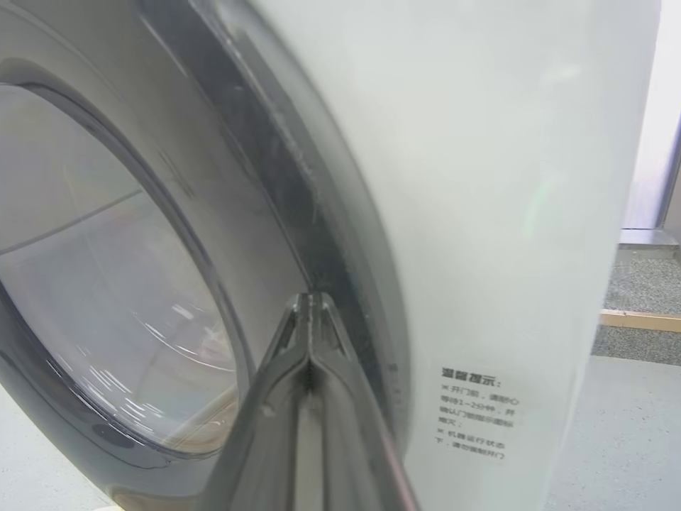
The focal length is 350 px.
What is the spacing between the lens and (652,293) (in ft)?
2.597

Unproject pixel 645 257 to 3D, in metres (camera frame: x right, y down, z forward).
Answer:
(0.742, 0.006, 0.892)

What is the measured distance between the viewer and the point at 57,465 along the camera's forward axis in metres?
0.705

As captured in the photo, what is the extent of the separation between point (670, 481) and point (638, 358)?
0.293m

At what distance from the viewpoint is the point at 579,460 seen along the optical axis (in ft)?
1.982

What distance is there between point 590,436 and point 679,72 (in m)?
0.785

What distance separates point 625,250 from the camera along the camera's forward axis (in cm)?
92.5

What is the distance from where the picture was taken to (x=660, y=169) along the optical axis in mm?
870

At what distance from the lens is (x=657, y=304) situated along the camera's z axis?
76.2cm

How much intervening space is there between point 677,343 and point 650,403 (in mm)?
151

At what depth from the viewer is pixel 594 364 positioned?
79.2 centimetres

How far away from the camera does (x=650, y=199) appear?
906mm

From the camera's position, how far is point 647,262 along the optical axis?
88.0 cm

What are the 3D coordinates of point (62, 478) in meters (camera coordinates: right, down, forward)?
(-0.590, 0.477, 0.677)

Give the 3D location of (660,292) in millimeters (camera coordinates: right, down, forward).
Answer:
(690, 81, 791)
